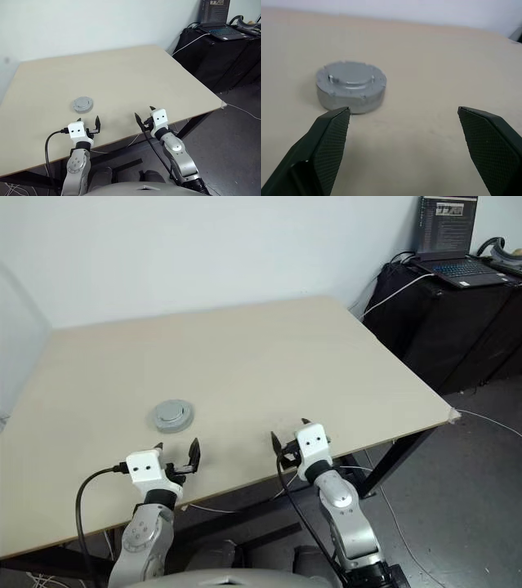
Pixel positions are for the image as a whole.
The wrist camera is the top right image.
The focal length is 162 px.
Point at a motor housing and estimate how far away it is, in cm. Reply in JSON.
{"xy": [350, 100], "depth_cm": 16.0}
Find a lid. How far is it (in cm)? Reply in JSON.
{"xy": [351, 77], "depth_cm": 17.4}
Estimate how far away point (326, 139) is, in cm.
6.5
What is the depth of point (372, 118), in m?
0.177
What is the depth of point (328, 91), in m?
0.156
